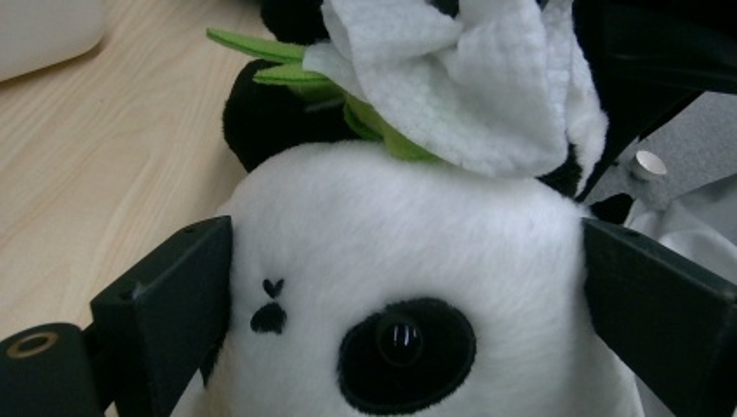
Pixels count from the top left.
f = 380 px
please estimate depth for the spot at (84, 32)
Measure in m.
0.225m
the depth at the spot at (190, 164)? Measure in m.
0.211m
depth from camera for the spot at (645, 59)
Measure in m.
0.328m
